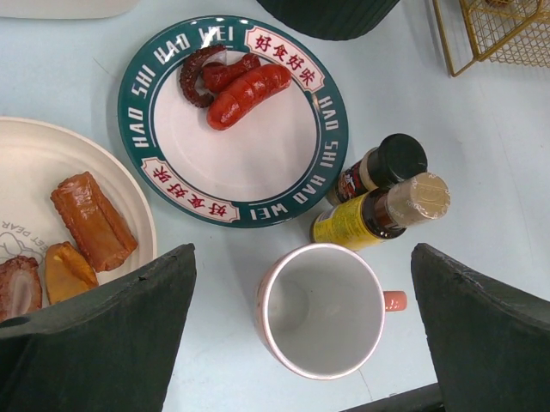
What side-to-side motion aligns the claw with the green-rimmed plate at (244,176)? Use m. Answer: 0.054 to the left
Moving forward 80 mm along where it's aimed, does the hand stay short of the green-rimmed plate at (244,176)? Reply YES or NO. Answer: YES.
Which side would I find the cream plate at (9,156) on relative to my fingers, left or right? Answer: left
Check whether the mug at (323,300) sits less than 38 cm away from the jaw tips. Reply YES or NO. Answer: YES.
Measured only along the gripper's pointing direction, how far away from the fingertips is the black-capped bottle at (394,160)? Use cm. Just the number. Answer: 11.3
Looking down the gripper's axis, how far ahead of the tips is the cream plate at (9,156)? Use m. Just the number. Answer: 0.121
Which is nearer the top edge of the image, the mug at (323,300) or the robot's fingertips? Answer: The robot's fingertips.
